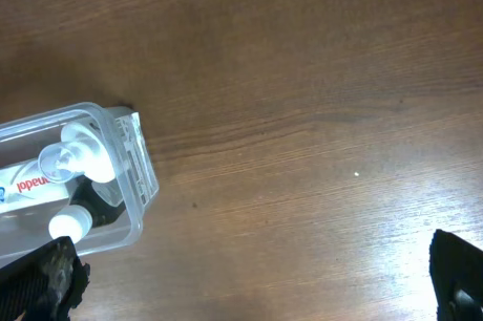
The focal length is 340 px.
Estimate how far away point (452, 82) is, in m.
0.356
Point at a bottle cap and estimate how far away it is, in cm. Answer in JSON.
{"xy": [71, 220], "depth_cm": 28.7}
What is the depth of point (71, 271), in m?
0.092
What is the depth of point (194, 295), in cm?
41.9
